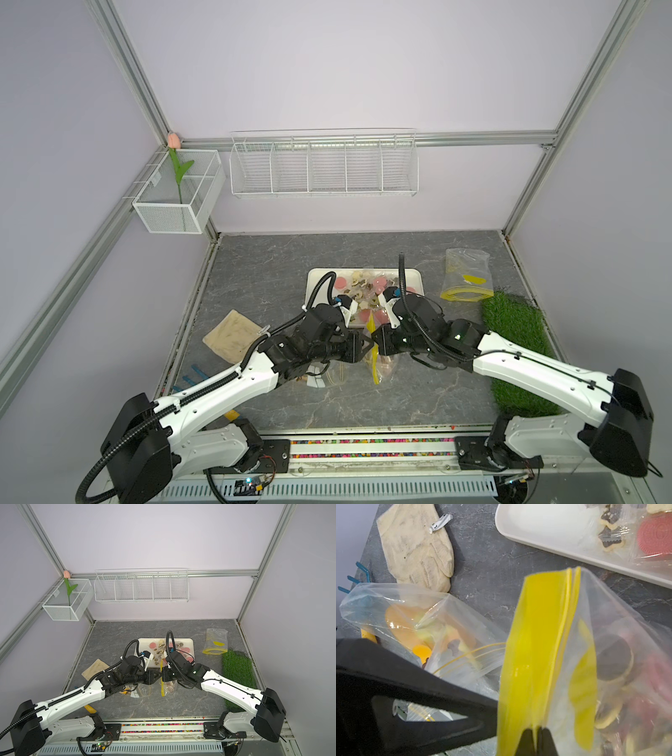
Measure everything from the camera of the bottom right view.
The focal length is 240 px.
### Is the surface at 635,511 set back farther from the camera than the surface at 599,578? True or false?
false

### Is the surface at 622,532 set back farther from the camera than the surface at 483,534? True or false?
false

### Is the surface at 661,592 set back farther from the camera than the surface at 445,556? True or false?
false

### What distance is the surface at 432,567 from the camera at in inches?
15.4 inches, roughly.

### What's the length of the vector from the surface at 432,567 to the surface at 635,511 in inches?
approx 11.8 inches

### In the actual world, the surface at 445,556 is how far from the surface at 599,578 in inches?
They're about 9.4 inches apart.

